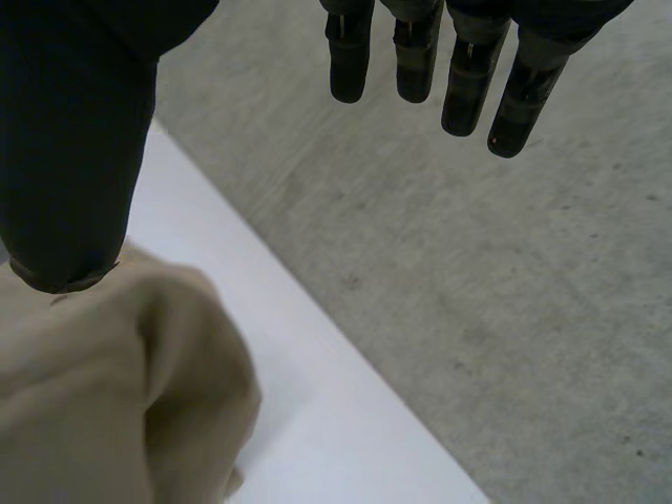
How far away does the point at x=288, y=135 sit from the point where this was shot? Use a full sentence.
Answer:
The distance between the lens and the point at x=288, y=135 is 26.9 inches.
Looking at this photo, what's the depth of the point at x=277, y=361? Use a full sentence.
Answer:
The z-distance from the camera to the point at x=277, y=361 is 19.4 inches.
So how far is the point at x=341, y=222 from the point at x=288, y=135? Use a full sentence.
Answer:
A straight line from the point at x=341, y=222 to the point at x=288, y=135 would be 6.7 inches long.
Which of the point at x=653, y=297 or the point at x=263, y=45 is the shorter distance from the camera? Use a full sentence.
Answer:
Between the point at x=653, y=297 and the point at x=263, y=45, the one that comes first in depth is the point at x=653, y=297.
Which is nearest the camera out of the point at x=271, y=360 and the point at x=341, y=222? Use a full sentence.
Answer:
Of the point at x=271, y=360 and the point at x=341, y=222, the lower depth value goes to the point at x=271, y=360.
